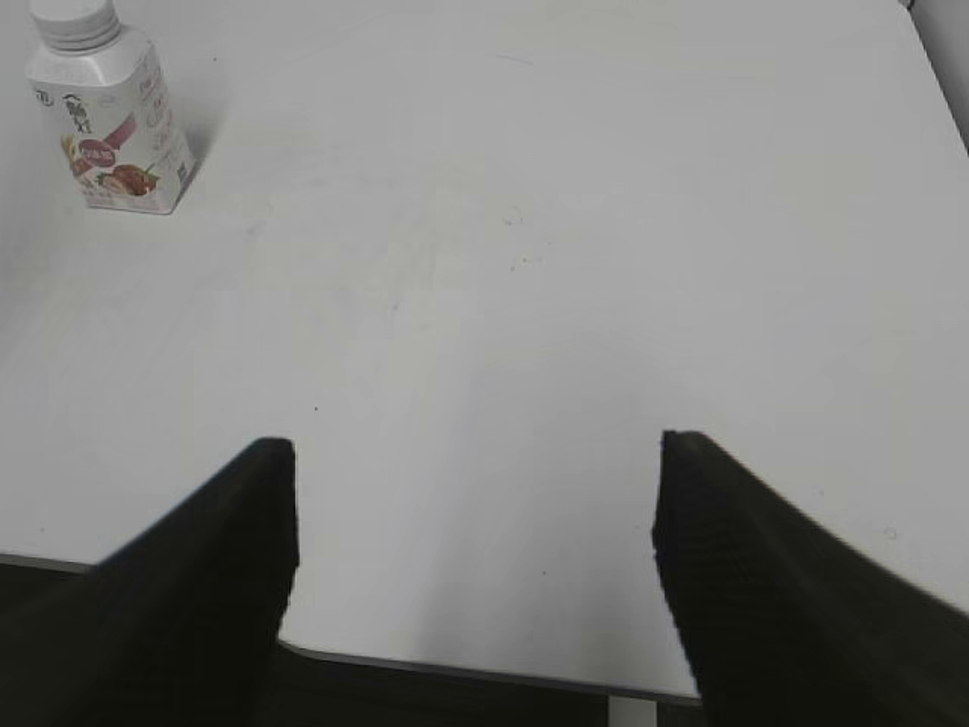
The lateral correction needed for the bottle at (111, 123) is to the left.
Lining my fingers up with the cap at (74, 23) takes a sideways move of 0.17 m left.
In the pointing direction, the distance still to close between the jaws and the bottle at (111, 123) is 0.27 m.
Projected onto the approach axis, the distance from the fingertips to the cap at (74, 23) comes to 0.26 m.
